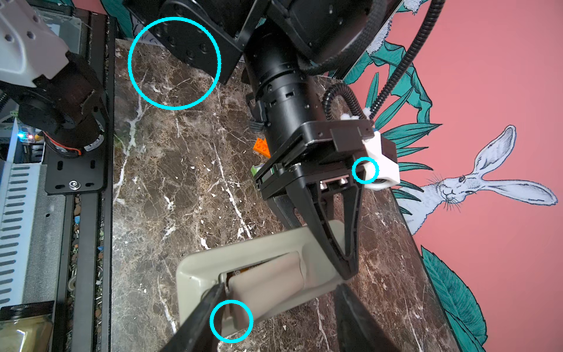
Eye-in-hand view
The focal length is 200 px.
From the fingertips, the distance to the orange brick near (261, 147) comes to 16.3 inches.
